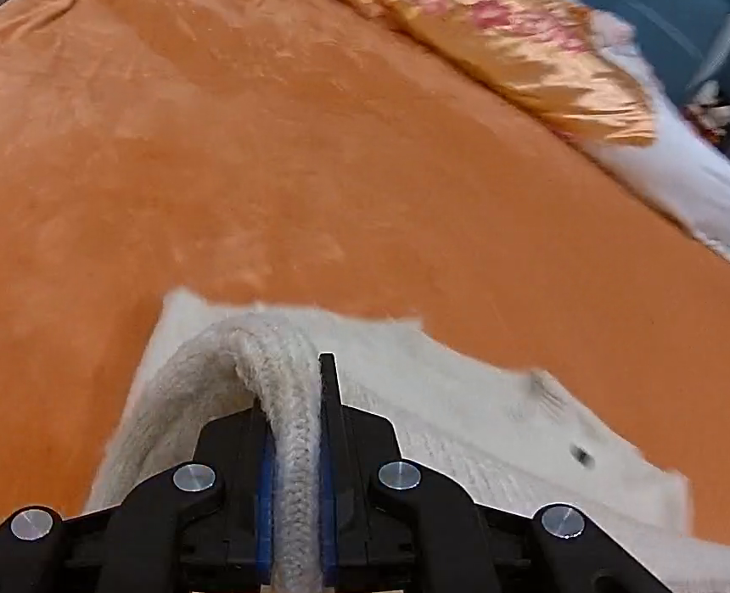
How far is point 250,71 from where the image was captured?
55.6 centimetres

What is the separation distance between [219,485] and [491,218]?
22.41 inches

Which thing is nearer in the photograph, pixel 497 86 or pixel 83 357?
pixel 83 357

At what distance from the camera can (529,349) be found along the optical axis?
490 mm

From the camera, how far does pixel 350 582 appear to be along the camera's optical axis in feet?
0.233

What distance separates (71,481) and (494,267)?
443 millimetres

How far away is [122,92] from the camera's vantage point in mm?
427

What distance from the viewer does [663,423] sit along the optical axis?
0.537 m

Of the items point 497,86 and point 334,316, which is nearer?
point 334,316

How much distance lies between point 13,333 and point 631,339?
0.648 meters

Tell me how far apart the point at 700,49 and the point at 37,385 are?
225.3 cm

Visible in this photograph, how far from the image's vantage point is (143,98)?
43.6cm

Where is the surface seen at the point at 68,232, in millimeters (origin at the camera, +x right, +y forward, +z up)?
(-202, 318, 41)

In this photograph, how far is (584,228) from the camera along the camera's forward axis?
2.395 feet

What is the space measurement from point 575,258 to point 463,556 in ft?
2.135

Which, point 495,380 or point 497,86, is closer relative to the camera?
point 495,380

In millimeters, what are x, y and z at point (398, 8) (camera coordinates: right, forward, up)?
(73, 854, 518)

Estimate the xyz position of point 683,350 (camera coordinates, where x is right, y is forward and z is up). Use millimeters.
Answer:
(475, 675, -90)

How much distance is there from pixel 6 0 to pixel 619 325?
1.652 m

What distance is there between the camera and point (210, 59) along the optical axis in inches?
20.92

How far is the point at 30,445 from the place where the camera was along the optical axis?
0.757 ft

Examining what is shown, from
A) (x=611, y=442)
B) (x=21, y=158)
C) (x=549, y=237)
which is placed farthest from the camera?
(x=549, y=237)

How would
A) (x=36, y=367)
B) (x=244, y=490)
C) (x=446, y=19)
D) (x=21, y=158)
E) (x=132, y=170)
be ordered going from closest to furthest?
(x=244, y=490) < (x=36, y=367) < (x=21, y=158) < (x=132, y=170) < (x=446, y=19)
